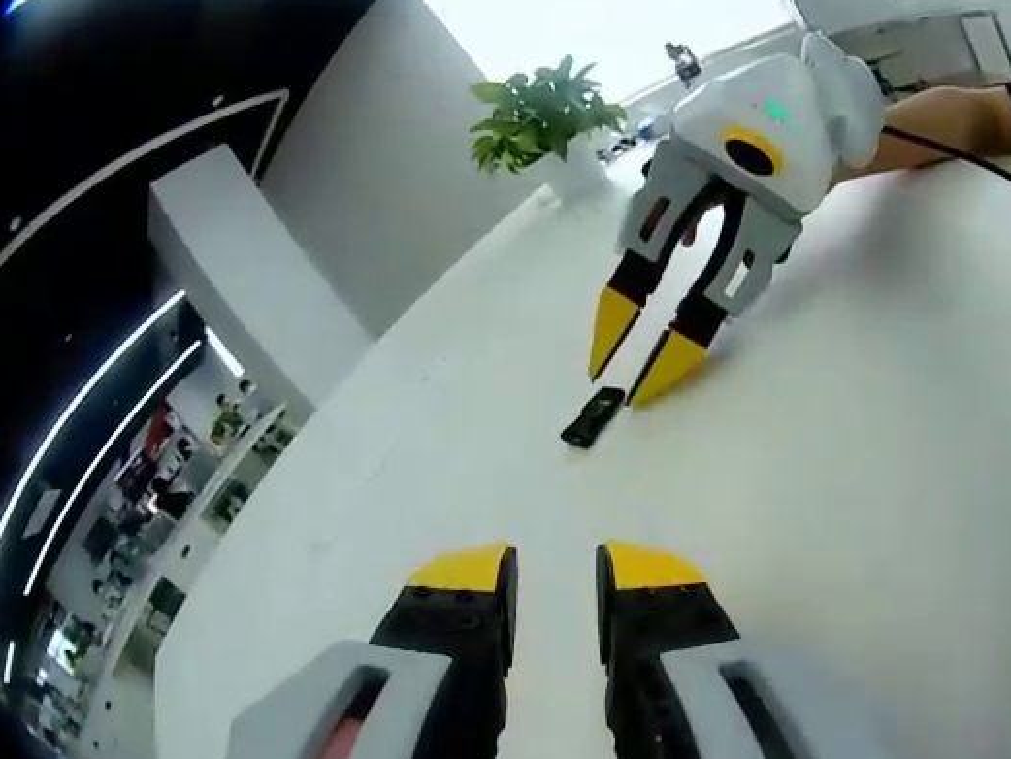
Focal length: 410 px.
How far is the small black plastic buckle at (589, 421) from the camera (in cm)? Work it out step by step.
Actual size ≈ 4.4 cm
Endpoints: (571, 445), (618, 388)
Apparent size = √((618 − 571)² + (445 − 388)²) = 74 px
Depth = focal length × actual size / apparent size = 410 × 4.4 / 74 = 24.4 cm
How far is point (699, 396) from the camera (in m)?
0.198
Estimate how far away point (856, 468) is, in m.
0.112
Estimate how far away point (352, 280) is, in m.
3.652
